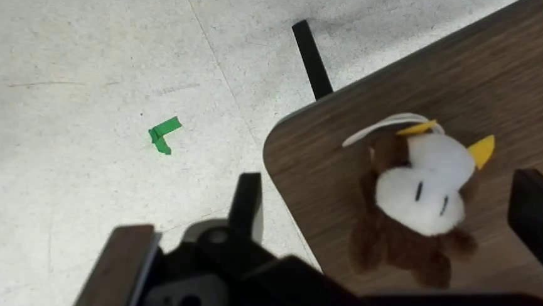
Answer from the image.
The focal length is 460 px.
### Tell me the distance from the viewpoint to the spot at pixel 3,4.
971 mm

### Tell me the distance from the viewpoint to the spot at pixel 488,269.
199 mm

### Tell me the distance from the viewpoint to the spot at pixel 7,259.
1141 mm

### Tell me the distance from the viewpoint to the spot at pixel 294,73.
904 mm

